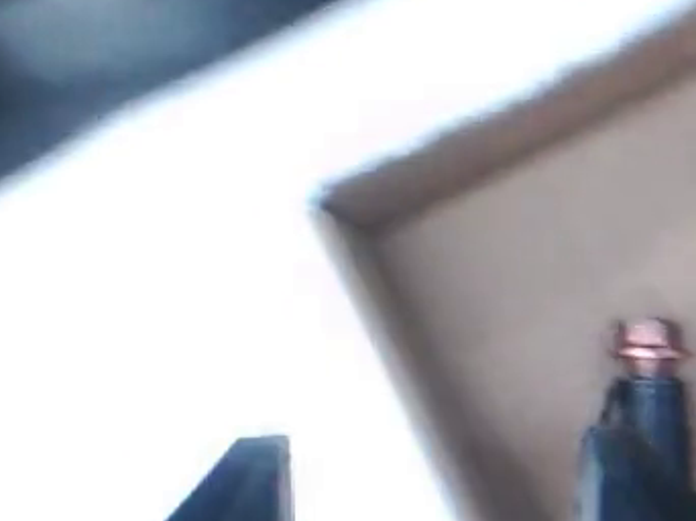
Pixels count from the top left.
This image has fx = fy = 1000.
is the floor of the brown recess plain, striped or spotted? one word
Plain
Tell me the distance from the viewpoint to the box at x=444, y=326. Roughly is fine.
337 mm
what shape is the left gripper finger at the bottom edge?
Angled, tapered wedge
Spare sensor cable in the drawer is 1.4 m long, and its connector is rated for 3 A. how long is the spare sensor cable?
The spare sensor cable is 1.4 m long.
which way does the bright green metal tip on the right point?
The metal tip on the right is copper-coloured, not green, and it points up the image.
